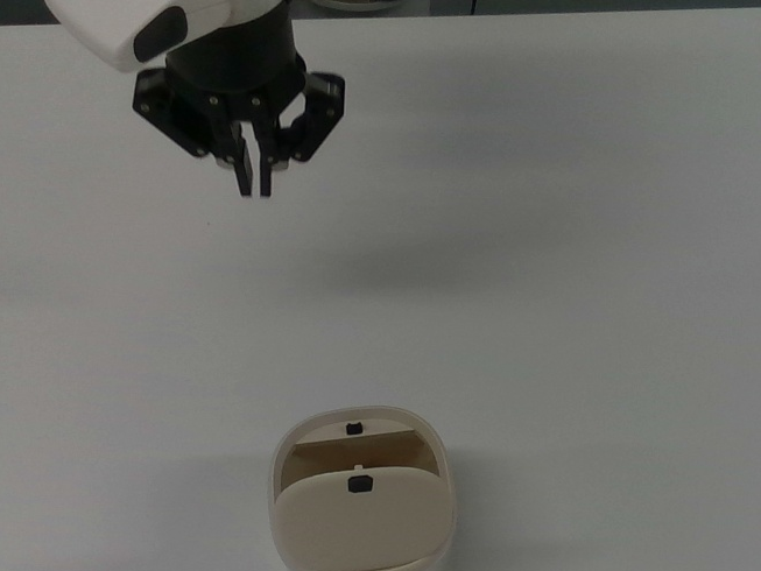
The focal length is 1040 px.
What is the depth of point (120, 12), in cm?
50.8
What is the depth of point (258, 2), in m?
0.540
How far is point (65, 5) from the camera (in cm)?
51.6
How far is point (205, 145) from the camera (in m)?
0.676
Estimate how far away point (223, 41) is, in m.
0.560
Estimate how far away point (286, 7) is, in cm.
58.4
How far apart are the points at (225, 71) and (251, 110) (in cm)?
5.2
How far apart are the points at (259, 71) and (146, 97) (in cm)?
9.2
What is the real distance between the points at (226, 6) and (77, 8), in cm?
7.3
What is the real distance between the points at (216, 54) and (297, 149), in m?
0.114
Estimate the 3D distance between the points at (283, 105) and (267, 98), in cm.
1.2
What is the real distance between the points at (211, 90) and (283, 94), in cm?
5.3
